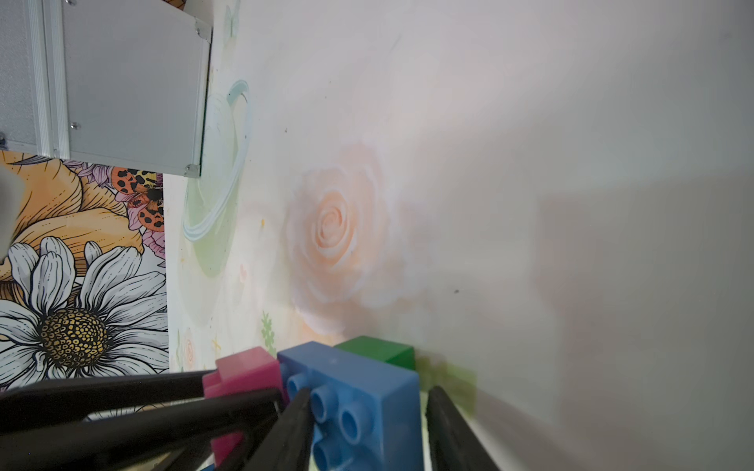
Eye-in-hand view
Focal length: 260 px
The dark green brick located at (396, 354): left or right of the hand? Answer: Right, that's it.
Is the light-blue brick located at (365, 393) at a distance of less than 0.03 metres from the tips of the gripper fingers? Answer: yep
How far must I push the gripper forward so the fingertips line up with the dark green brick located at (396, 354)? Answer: Approximately 1.9 centimetres.
